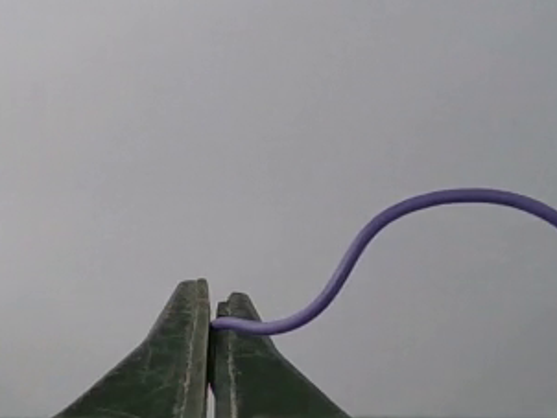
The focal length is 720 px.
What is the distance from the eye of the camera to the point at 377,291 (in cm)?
70.3

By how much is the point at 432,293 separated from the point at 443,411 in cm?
13.0

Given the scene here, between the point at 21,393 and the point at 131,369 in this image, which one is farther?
the point at 21,393

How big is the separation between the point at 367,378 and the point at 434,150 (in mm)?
235

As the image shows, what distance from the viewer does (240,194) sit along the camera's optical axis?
65.7 cm

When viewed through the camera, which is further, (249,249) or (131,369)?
(249,249)

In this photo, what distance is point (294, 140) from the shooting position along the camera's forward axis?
0.65 metres

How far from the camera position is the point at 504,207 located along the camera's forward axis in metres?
0.69

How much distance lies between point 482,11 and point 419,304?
0.28 meters

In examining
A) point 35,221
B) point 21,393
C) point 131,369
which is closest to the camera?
point 131,369

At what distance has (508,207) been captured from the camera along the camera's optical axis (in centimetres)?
69.5

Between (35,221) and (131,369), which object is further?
(35,221)

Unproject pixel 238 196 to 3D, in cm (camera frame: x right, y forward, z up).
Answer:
(-3.7, 65.8, 1.2)

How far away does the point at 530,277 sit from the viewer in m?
0.72

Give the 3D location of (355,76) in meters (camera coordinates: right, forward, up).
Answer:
(0.066, 0.645, 0.117)

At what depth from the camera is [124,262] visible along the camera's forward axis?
66.1cm

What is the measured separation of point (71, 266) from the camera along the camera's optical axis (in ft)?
2.15

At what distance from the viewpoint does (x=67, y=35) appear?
603mm

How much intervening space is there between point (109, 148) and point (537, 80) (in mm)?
388

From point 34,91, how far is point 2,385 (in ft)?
0.94

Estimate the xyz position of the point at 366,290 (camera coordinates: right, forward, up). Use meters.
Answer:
(0.083, 0.701, -0.078)

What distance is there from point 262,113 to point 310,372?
0.860 ft

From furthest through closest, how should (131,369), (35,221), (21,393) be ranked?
(21,393)
(35,221)
(131,369)
